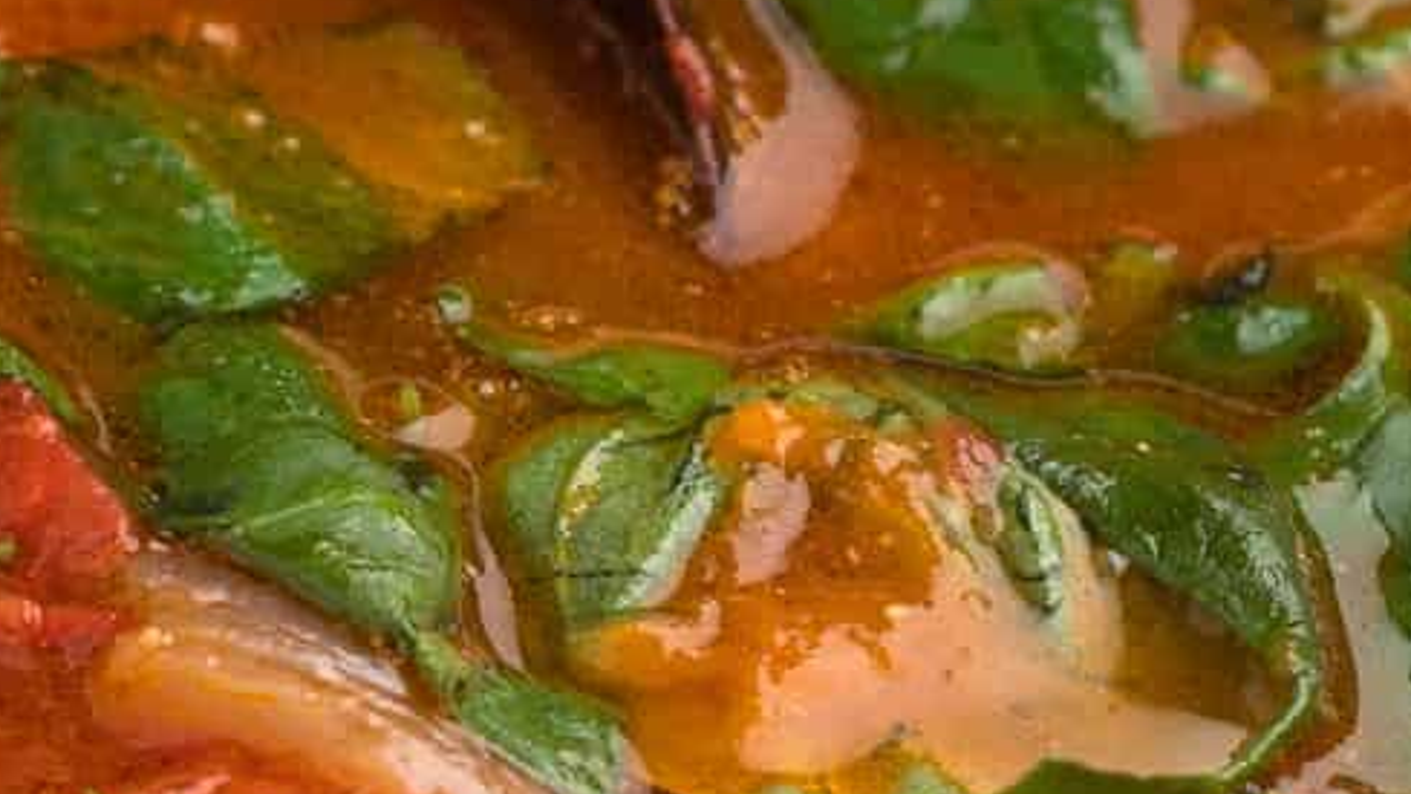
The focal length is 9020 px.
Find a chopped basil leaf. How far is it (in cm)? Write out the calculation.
Pixel: (1008, 532)
Edge pixels: (494, 503), (1317, 659)
Size in the image = sqrt((1317 - 494)^2 + (659 - 503)^2) = 838 px
Physical size: about 4.5 cm
Depth = focal length * physical size / size in the image = 9020 * 4.5 / 838 = 48.4 cm
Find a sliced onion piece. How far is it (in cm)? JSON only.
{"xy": [367, 752], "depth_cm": 46.8}
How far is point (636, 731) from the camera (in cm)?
47.5
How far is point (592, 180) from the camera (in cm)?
51.4
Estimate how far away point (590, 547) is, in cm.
48.3
